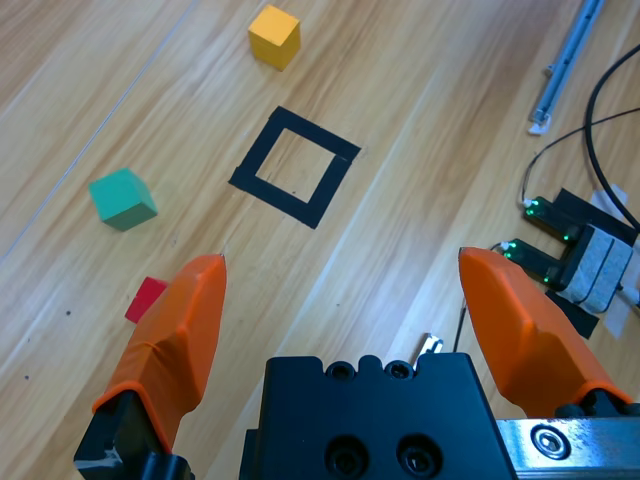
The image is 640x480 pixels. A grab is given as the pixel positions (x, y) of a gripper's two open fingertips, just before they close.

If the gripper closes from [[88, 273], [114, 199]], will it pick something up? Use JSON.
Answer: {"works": false, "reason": "finger_hits_object"}

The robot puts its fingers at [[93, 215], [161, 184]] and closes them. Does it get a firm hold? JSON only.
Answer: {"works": true}

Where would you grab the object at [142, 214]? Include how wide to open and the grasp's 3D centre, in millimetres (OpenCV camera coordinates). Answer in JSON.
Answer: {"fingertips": [[118, 241], [140, 169]], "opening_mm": 77, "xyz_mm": [-189, -38, 391]}

